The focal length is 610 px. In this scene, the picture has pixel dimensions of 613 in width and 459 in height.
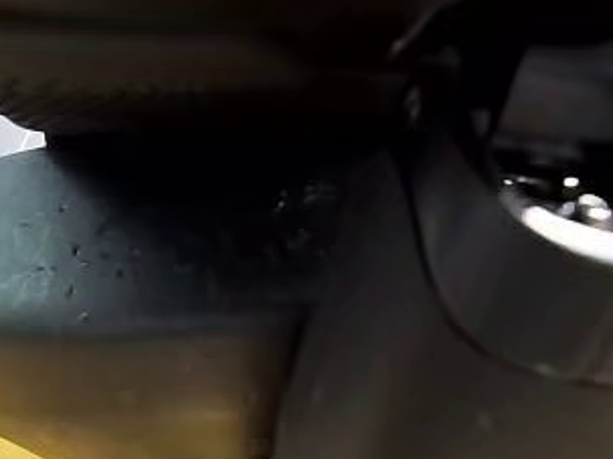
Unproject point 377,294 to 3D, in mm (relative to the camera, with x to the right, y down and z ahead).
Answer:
(7, 6, 61)

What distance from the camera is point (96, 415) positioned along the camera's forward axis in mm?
80

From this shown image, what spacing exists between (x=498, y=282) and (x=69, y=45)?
42 mm

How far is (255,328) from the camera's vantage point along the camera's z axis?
0.07 metres

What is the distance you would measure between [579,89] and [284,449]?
5.2 centimetres

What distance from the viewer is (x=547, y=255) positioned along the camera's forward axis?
0.170 ft

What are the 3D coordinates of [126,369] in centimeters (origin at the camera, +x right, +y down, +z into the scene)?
(-2.2, 1.7, 7.2)

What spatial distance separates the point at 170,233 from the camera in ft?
0.23

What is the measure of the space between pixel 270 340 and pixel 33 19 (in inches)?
1.61

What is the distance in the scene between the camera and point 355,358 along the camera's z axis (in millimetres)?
63

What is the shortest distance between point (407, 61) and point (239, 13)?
0.056ft

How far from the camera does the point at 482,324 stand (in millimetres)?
55

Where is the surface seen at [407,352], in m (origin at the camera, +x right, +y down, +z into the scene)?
(0.009, 0.012, 0.058)

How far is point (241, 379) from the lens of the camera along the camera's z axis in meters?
0.07

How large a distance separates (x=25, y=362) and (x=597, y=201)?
0.218 ft

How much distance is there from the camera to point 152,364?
0.07m

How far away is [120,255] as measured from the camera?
0.07 meters
